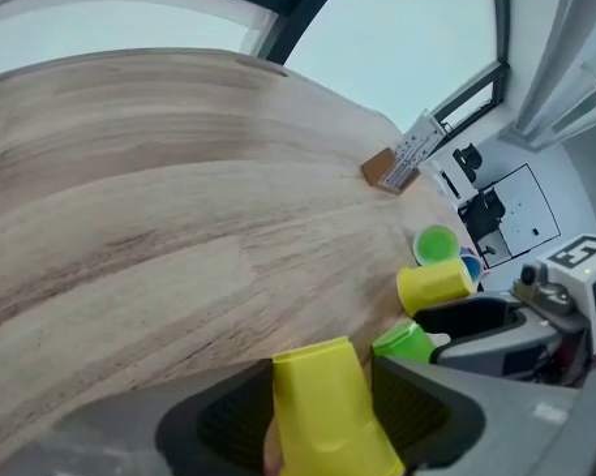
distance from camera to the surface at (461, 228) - 59.8 cm
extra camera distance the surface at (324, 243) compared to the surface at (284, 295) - 4.6 cm
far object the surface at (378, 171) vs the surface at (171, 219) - the surface at (378, 171)
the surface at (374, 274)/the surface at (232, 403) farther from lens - the surface at (374, 274)
